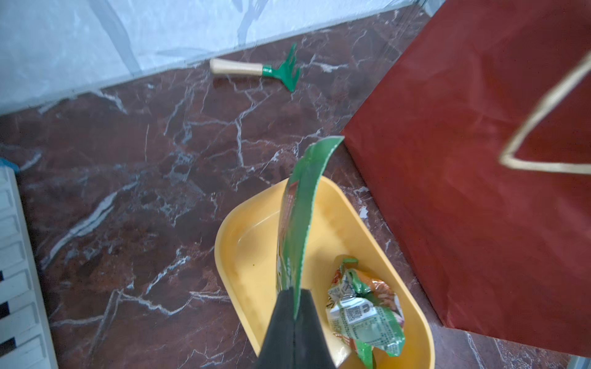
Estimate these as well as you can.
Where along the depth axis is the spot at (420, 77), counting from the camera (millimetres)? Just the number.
215

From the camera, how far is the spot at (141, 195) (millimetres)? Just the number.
274

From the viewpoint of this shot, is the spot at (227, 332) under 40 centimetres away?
Yes

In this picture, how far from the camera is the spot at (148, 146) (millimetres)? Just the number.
300

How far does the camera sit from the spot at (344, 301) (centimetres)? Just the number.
21.2

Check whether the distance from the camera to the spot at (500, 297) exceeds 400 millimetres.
No

